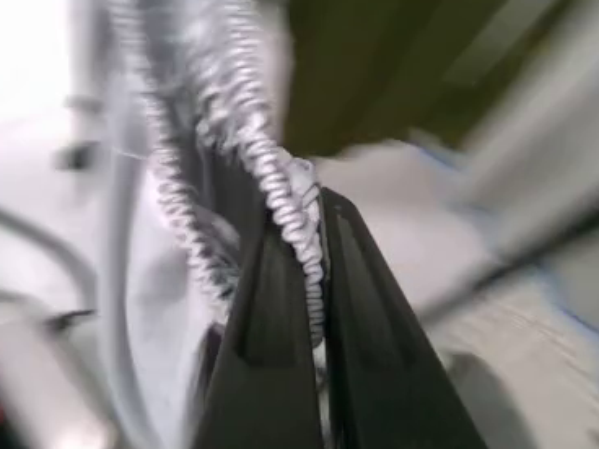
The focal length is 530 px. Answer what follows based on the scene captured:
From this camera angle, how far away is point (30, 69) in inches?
48.01

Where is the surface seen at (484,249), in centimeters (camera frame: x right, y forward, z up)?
(46.7, 138.4, -6.3)

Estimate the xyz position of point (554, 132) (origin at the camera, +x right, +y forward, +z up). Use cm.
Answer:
(53.9, 116.1, 19.6)

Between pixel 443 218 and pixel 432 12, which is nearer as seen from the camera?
pixel 432 12

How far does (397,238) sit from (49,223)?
0.798 meters

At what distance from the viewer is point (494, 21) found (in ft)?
2.162

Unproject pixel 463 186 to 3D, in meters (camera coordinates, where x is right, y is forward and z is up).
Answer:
(0.420, 1.403, 0.100)

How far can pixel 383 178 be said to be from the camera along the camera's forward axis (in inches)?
54.67

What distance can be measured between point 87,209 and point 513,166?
0.964 meters

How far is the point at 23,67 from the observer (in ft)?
3.994

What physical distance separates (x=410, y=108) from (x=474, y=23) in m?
0.149

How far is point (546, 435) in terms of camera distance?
2.756ft

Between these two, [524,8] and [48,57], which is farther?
[48,57]

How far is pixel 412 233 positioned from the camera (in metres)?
1.335

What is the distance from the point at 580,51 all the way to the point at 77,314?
1.117 m

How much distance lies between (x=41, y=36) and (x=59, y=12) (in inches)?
3.86

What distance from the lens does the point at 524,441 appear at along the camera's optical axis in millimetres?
876

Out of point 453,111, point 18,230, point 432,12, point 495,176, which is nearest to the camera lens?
point 432,12

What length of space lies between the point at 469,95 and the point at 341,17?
252 mm

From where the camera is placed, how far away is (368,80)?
2.322ft

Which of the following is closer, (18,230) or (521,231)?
(18,230)

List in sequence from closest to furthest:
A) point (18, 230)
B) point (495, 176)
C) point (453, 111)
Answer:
point (453, 111)
point (18, 230)
point (495, 176)

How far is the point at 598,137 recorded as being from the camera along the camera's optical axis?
1.132 meters
